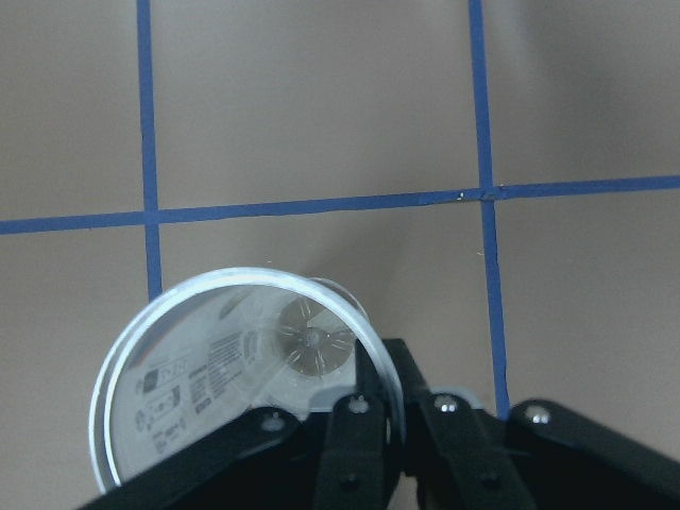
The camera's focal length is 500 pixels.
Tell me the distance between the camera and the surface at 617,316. 35.7 centimeters
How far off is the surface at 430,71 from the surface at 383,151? 6.9 centimeters
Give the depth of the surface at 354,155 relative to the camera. 35.9 centimeters
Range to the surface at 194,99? 35.9 centimeters
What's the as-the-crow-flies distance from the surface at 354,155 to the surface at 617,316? 22.2 centimeters
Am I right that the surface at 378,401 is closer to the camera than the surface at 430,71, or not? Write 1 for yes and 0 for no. 1
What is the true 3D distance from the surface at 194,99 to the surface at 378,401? 30.5 centimeters
